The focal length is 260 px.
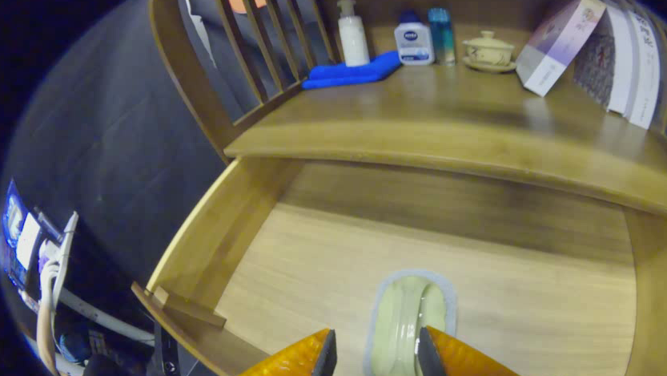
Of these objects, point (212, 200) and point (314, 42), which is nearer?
point (212, 200)

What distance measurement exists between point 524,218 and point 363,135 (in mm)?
216

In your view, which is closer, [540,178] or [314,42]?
[540,178]

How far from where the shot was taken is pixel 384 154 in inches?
7.91

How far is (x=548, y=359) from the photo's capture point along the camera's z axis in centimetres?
11.9

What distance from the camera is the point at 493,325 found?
6.72 inches

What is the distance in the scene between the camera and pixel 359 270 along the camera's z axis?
27.0cm

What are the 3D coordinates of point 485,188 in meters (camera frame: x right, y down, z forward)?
(0.194, -0.006, 0.292)

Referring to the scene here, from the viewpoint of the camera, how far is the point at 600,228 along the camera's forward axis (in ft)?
0.610

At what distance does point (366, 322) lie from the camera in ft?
0.734

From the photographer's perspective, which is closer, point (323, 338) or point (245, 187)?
point (323, 338)

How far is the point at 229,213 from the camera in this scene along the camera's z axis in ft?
1.052

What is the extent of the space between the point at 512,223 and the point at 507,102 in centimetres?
16.4

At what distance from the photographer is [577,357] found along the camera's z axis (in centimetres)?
10.2

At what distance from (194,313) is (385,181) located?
0.328 m

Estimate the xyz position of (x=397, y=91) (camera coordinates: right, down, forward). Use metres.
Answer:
(0.075, -0.147, 0.308)

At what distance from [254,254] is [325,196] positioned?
0.140 m

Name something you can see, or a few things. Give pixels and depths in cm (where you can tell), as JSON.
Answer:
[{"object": "pump bottle", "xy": [352, 34]}, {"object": "blue-capped jar", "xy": [415, 42], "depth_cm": 36.2}, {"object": "saucer", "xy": [490, 68], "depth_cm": 30.3}]
